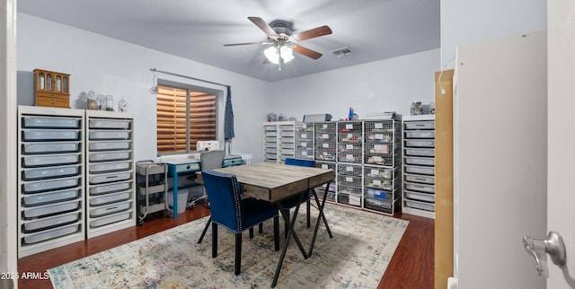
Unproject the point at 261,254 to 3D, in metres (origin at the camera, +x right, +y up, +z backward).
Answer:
(-0.25, -1.07, -2.31)

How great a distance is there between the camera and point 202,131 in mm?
4535

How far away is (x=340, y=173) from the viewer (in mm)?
4031

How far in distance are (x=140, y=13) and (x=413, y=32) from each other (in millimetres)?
3158

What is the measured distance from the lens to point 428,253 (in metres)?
2.33

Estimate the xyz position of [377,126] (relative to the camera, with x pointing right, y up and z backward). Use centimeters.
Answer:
(138, 27, -361)

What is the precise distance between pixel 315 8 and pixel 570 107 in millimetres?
2313

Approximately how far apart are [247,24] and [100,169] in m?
2.39

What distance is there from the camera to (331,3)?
7.48 ft

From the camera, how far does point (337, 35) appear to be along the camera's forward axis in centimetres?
302

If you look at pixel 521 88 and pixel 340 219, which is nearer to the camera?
pixel 521 88

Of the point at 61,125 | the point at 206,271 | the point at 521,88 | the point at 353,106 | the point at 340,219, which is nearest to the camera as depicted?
the point at 521,88

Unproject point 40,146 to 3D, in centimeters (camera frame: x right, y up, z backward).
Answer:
(-245, -2, -236)

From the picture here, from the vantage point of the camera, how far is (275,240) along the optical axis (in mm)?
2393

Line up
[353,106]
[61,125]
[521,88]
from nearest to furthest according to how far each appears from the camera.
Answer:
[521,88]
[61,125]
[353,106]

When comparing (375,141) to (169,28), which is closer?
(169,28)

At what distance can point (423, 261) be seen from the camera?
2.19 meters

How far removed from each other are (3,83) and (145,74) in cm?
360

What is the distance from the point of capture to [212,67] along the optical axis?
14.2ft

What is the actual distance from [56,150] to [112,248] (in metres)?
1.16

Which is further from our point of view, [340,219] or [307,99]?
[307,99]

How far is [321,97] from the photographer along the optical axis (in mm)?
4758

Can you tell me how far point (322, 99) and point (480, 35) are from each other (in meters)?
3.42
